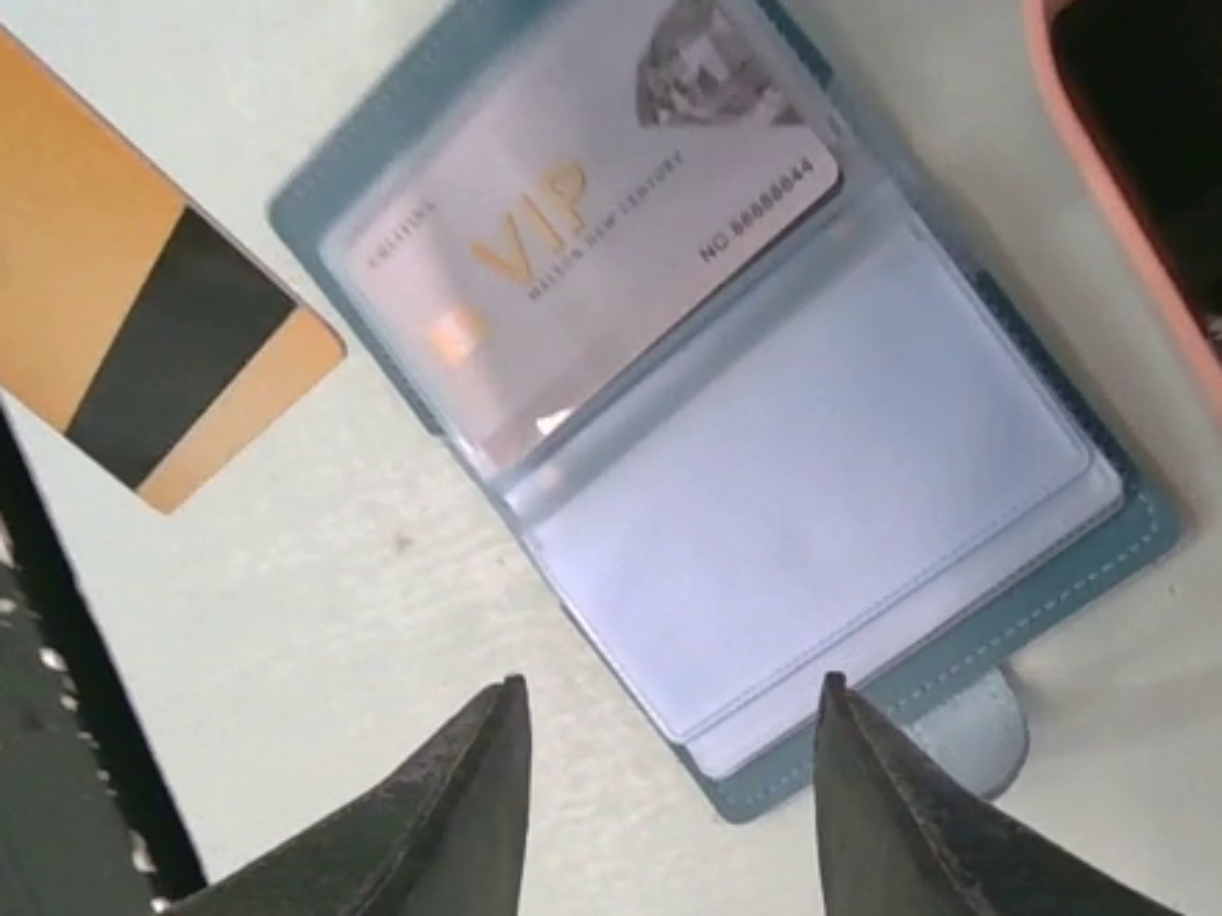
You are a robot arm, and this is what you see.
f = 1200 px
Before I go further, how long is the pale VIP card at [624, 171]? I make the pale VIP card at [624, 171] about 8.8 centimetres.
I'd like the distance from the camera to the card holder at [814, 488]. It's 21.9 centimetres away.
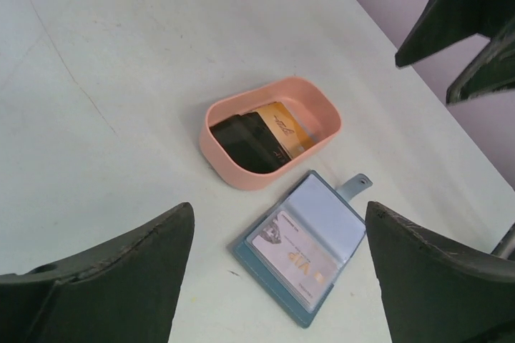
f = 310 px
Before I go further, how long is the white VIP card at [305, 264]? I make the white VIP card at [305, 264] about 9.0 centimetres.
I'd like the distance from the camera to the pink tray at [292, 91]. It's 43.1 centimetres away.
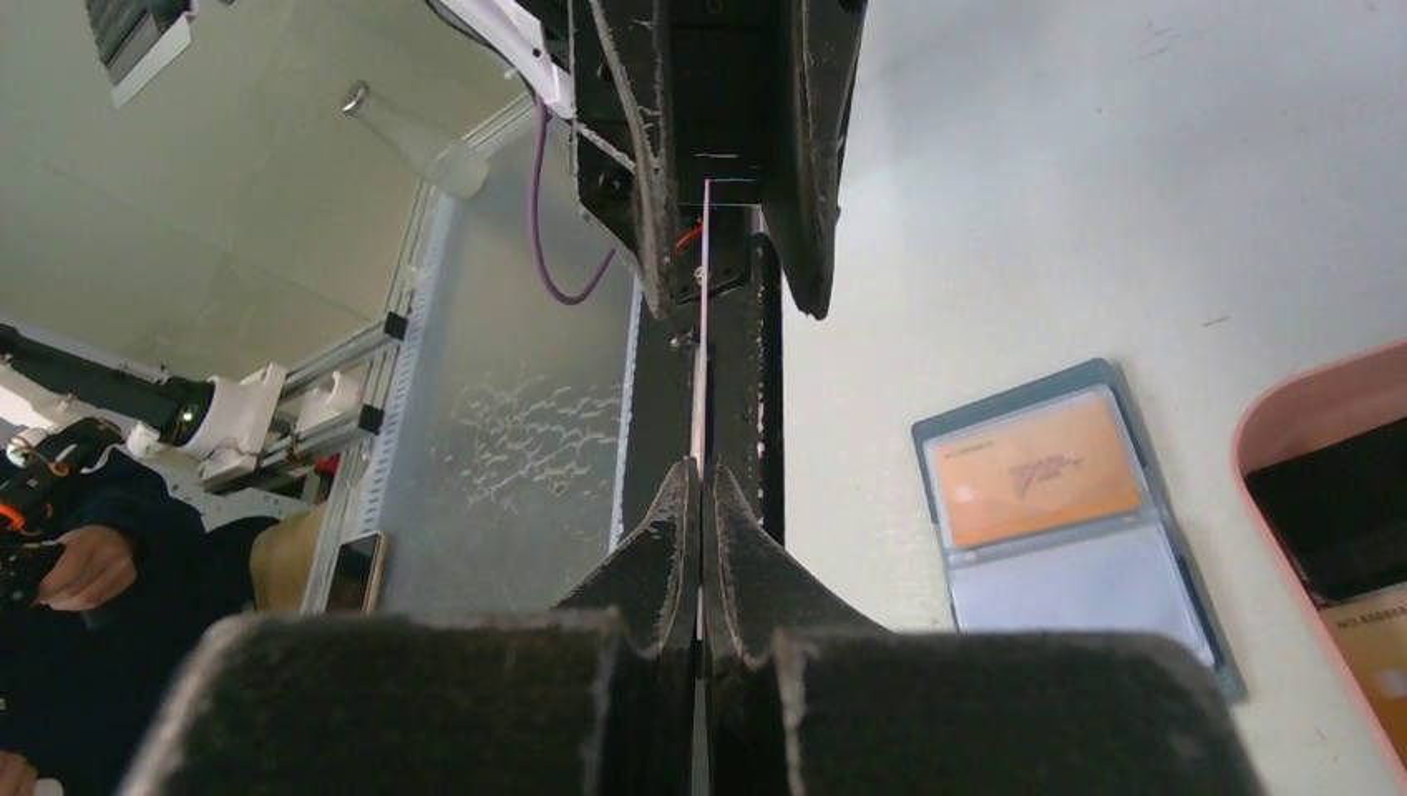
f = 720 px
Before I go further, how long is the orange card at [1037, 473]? I make the orange card at [1037, 473] about 8.7 centimetres.
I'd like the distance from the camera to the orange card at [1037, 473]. It's 34.4 centimetres away.
